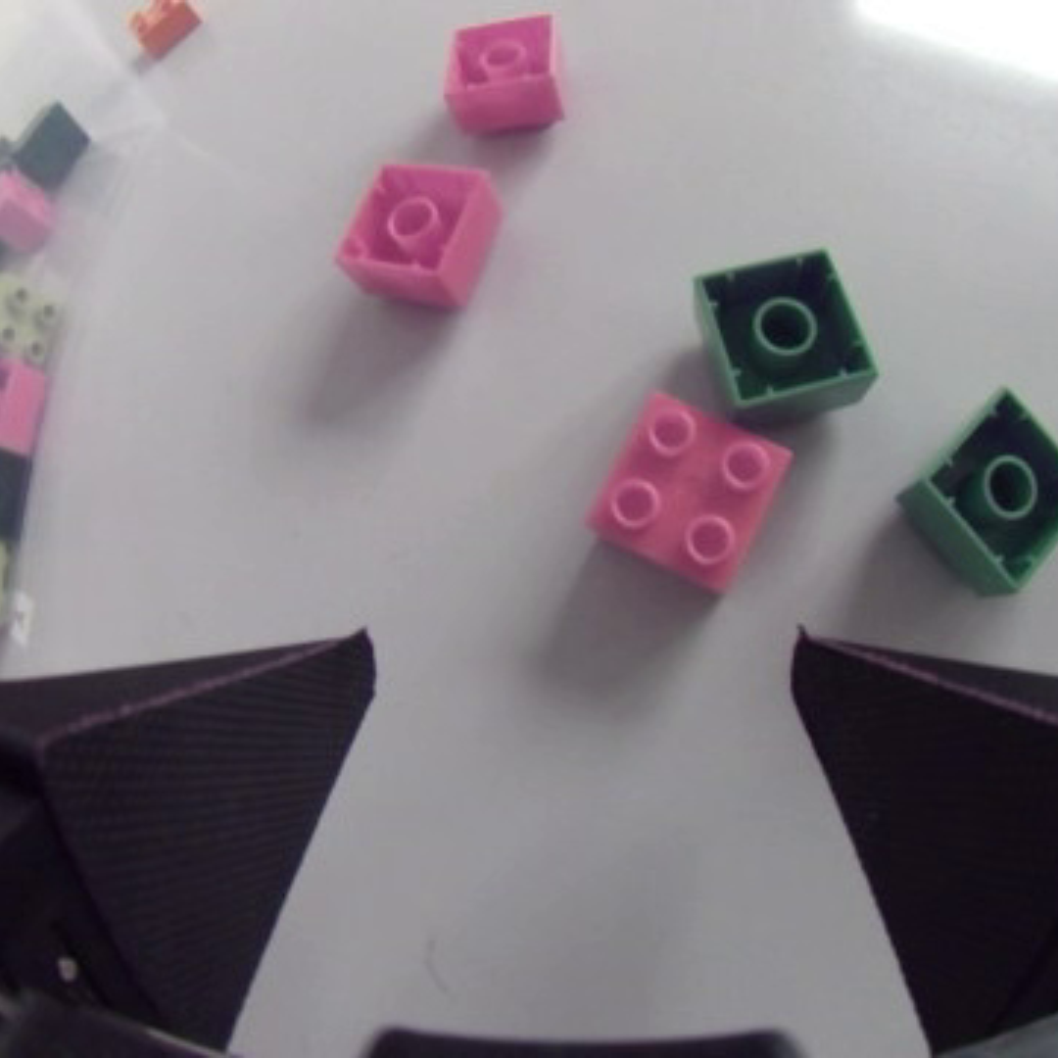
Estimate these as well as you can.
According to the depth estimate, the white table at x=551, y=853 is 14 centimetres from the camera.
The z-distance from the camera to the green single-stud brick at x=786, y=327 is 14 centimetres.
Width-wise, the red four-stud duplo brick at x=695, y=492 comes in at 3 centimetres.
